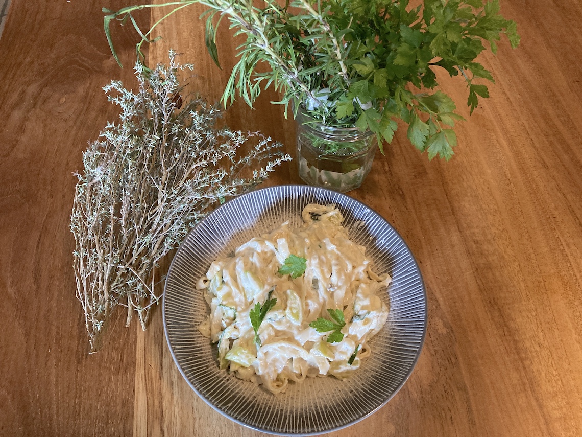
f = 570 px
Question: depth from camera for the parsley garnish at (261, 315)
Measure in centimeters.
Answer: 49.8

Question: the pasta how wide
Measure in centimeters.
Answer: 15.9

Question: To grasp the glass jar, what opening width is needed, in centimeters?
Answer: 7.9

Question: how long the parsley garnish at (261, 315) in real life
Measure in centimeters.
Answer: 4.7

Question: Distance between the pasta at (294, 303) and the parsley garnish at (261, 315) please
Measure in centimeters.
Answer: 3.2

